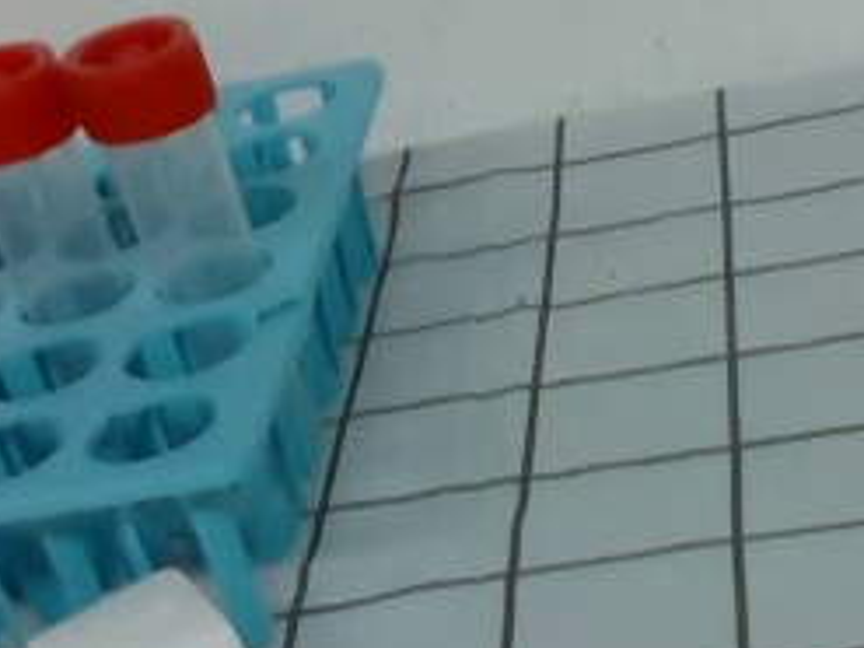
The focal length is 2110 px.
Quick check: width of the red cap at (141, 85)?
around 2.4 centimetres

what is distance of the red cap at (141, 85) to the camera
around 37.1 centimetres

